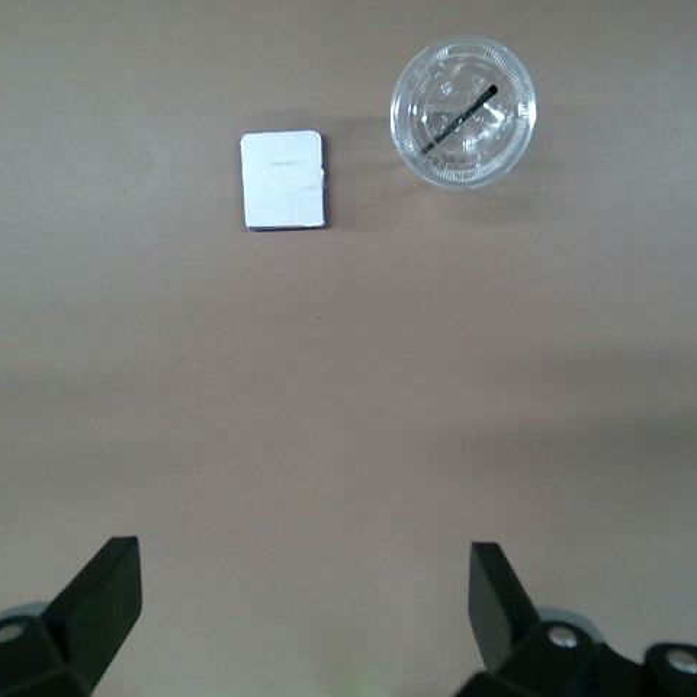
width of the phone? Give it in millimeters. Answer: Around 77 millimeters, I'd say.
